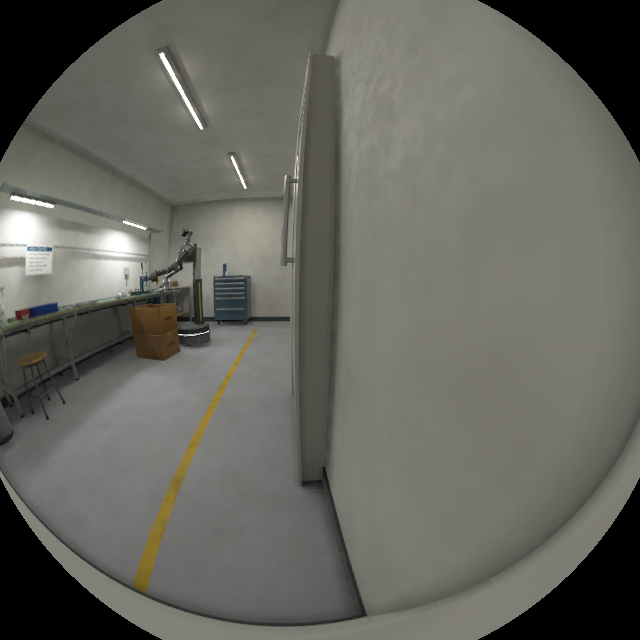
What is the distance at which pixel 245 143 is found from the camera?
1966 mm

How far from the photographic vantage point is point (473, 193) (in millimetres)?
121

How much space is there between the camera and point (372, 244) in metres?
0.346

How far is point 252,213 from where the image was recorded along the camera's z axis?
13.150 ft

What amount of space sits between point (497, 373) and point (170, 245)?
5.371 m

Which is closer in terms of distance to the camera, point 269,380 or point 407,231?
point 407,231

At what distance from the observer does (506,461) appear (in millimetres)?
86

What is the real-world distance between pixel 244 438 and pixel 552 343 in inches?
52.37

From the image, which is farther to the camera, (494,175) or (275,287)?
(275,287)

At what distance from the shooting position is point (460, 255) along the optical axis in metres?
0.151

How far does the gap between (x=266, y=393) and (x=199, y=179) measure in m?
3.599

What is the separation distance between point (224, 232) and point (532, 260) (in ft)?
15.814

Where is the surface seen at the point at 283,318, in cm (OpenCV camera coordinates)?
(-77.5, -3.2, 451.9)

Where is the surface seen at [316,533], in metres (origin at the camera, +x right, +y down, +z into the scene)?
(-0.013, 0.800, 0.521)

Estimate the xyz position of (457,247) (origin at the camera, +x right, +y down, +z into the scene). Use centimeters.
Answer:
(12.0, -6.3, 15.3)

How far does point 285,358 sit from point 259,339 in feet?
2.931

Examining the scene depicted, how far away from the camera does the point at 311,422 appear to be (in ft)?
2.416

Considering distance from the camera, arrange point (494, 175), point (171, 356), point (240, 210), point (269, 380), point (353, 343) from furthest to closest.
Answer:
point (240, 210)
point (171, 356)
point (269, 380)
point (353, 343)
point (494, 175)

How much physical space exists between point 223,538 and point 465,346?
96.2cm

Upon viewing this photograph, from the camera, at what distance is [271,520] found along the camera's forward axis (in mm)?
567

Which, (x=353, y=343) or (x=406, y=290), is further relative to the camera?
(x=353, y=343)

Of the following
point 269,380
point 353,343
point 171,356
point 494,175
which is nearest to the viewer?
point 494,175

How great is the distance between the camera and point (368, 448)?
1.137 ft
